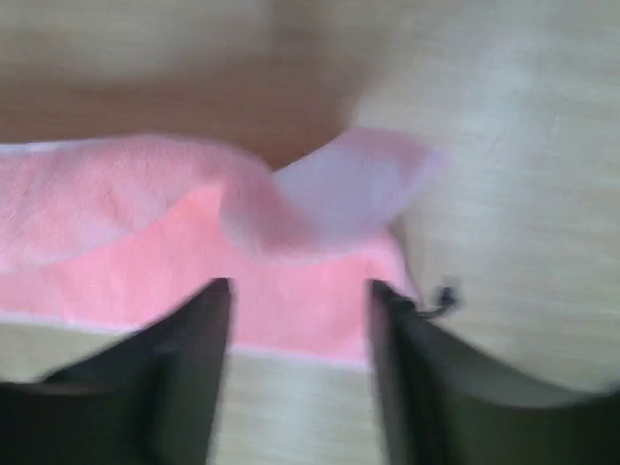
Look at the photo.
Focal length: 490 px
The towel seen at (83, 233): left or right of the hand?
Confirmed: left.

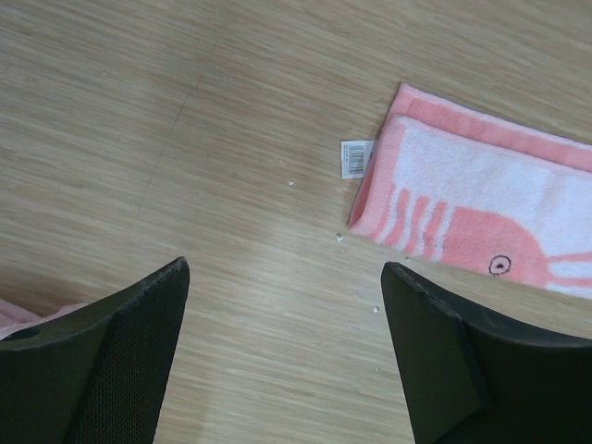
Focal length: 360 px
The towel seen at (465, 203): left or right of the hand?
Confirmed: right.

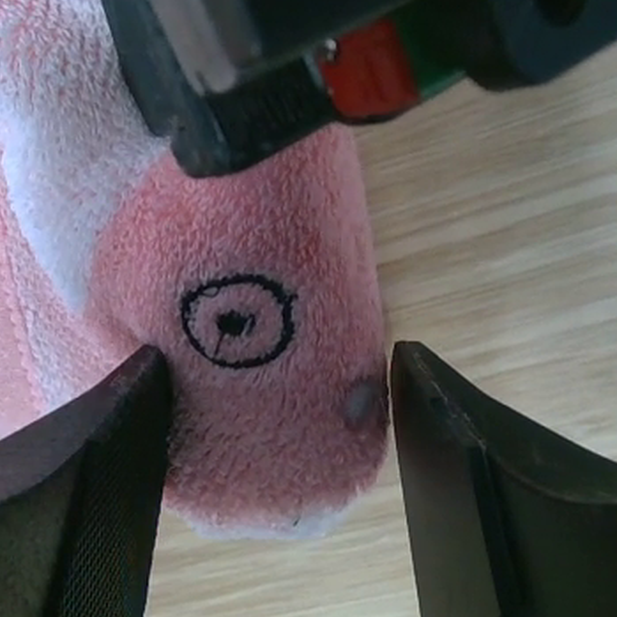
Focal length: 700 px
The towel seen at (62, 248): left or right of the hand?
Confirmed: left.

